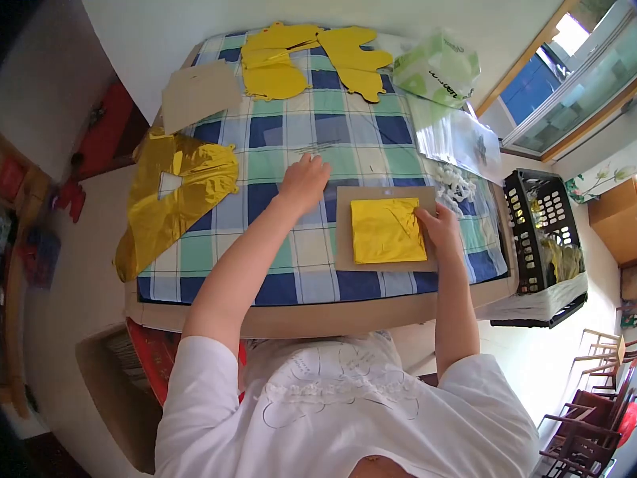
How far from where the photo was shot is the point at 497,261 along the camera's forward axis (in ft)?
1.509

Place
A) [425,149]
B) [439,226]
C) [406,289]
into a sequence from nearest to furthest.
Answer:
[439,226] < [406,289] < [425,149]

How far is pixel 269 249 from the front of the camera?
351 millimetres

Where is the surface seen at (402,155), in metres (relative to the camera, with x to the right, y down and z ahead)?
(0.184, -0.186, 0.499)

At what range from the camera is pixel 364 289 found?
1.386 feet

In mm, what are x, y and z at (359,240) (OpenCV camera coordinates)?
(71, 2, 426)

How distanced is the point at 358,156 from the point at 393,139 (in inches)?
4.03

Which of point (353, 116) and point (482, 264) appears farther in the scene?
point (353, 116)

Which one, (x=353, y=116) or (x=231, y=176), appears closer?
(x=231, y=176)

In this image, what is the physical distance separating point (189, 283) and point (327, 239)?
27.2cm

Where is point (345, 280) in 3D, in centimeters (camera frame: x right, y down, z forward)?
(4.7, 7.4, 42.5)

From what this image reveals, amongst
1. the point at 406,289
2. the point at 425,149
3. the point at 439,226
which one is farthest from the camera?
the point at 425,149

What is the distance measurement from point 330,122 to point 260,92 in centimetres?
20.1

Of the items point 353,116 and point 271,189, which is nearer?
point 271,189

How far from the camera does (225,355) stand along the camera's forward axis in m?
0.239

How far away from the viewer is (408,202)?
44.6 cm

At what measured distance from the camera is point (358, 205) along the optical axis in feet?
1.459

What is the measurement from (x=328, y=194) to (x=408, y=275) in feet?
0.713

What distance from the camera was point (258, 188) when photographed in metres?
0.464

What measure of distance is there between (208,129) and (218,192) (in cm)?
18.0

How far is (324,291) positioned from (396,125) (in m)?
0.414

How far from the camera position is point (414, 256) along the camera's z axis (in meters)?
0.413

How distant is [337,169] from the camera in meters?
0.480
